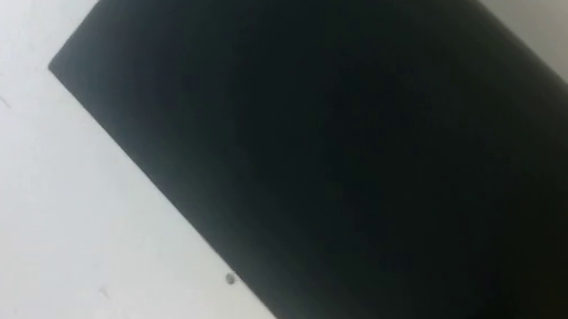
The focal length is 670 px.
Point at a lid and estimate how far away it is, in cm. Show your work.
Location: (344, 167)
Edges: (241, 279), (510, 33)
Size in the image = √((510 - 241)² + (279 - 33)²) = 365 px
Physical size ≈ 9.5 cm
Depth = focal length · physical size / size in the image = 670 · 9.5 / 365 = 17.4 cm
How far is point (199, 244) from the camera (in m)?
0.207
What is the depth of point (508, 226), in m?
0.157
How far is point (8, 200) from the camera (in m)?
0.242
